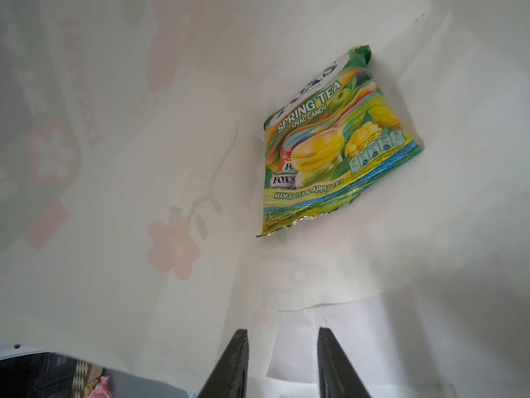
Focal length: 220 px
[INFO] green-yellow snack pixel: <333, 148>
